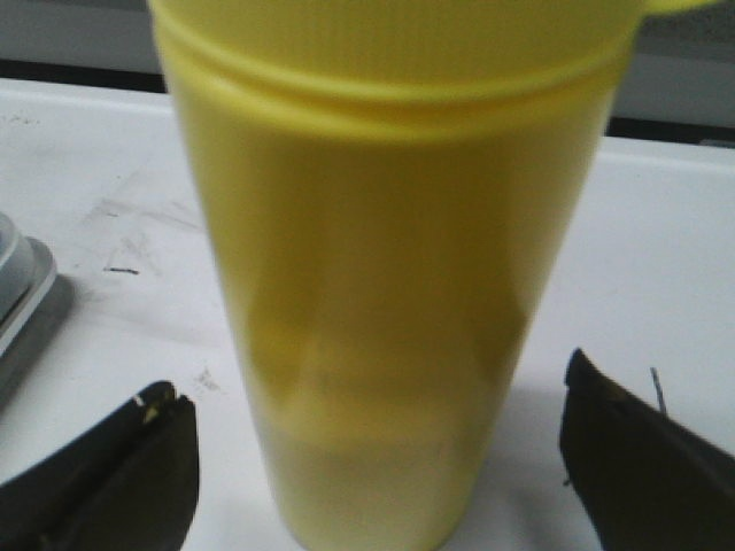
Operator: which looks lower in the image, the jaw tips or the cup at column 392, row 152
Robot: the jaw tips
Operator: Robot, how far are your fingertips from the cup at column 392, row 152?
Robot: 6.7 cm
